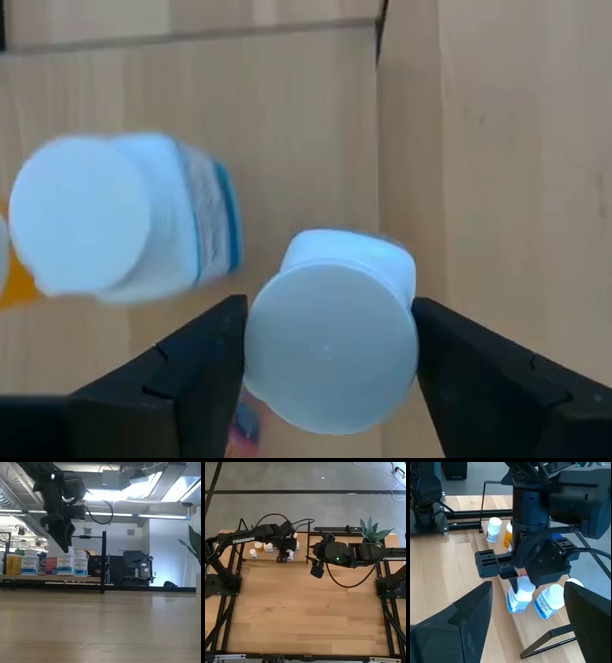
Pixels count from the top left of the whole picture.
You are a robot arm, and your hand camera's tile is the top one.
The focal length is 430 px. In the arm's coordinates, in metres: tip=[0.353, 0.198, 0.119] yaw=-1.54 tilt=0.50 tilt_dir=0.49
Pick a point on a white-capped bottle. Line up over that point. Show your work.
White-capped bottle: pixel (331, 342)
Spot straight below the gripper: (332, 316)
Offset right in the picture ≈ 0.003 m
Offset up in the picture ≈ -0.004 m
Picture right, in the arm's axes = (cos(yaw), sin(yaw)) = (cos(-1.54), sin(-1.54)) = (0.031, -1.000)
Picture up, in the arm's axes = (-sin(yaw), cos(yaw)) = (1.000, 0.031)
Move = offset right * picture right + offset up * picture up = 0.003 * (0.031, -1.000) + (-0.004) * (1.000, 0.031) = (-0.004, -0.003) m
New position = tip + move = (0.353, 0.198) + (-0.004, -0.003) = (0.349, 0.195) m
Distance to move = sqrt((-0.004)^2 + (-0.003)^2) = 0.005 m
Lined up to begin with (within 0.02 m)? 0.005 < 0.02, so yes
